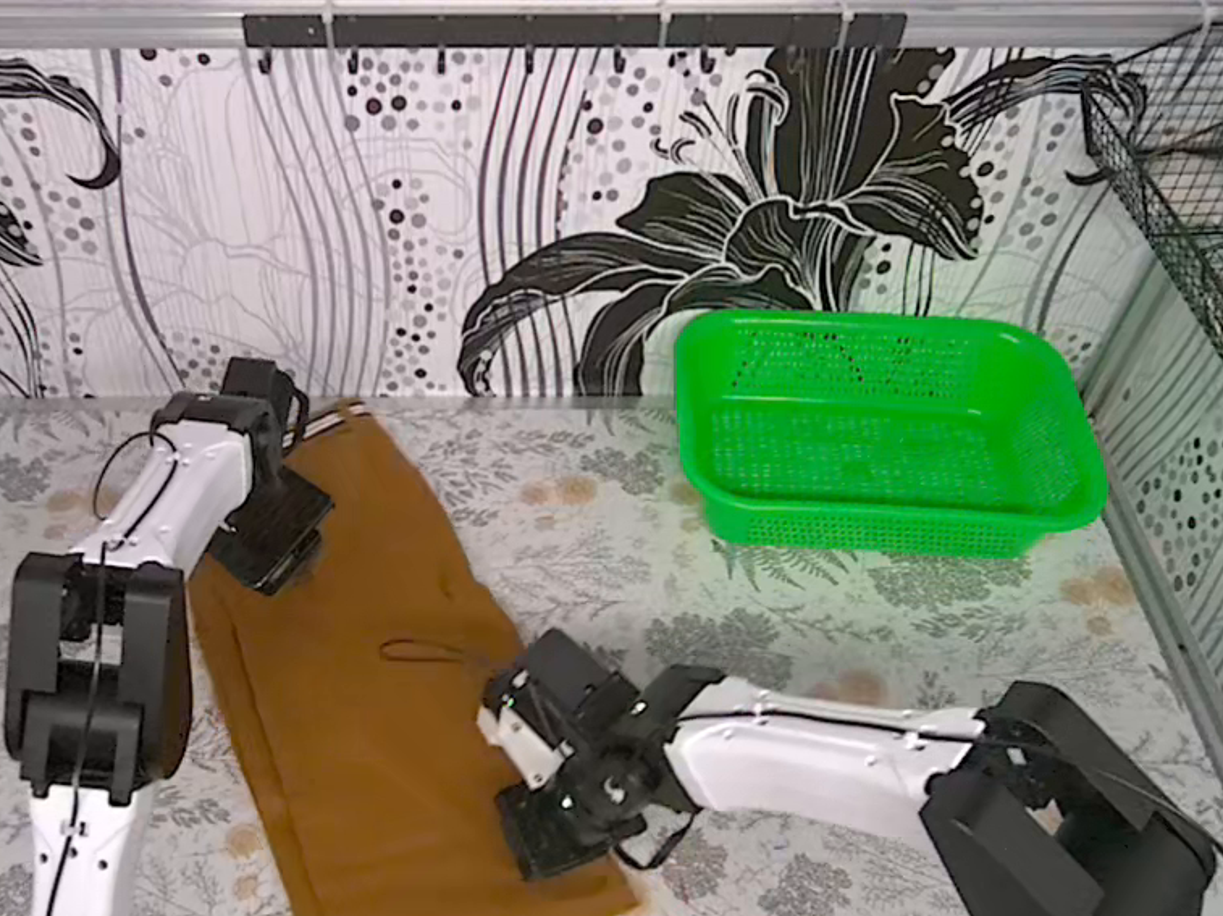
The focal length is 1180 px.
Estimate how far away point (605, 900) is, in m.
0.893
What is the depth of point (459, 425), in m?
1.219
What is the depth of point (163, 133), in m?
1.035
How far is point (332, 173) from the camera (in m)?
1.074
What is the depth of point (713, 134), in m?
1.048
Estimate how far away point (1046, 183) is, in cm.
108.3
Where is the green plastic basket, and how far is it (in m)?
(808, 433), 1.211 m
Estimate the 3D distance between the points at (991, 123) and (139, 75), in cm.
73.7
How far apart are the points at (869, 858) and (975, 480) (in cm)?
43.4
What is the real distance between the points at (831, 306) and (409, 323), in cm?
42.6
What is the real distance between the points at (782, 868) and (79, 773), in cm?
54.0
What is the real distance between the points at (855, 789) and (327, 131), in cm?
73.5
